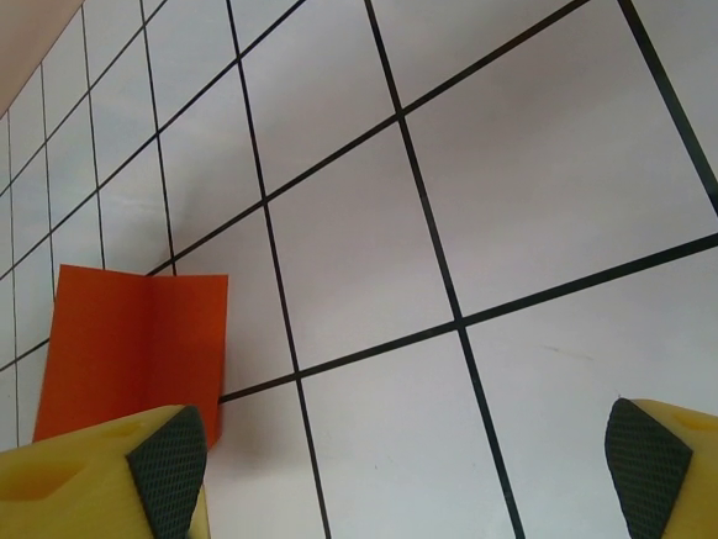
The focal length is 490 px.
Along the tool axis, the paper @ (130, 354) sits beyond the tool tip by 18.2cm.
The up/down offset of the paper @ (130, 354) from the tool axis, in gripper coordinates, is 13.0cm down.
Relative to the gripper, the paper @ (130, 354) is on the left.
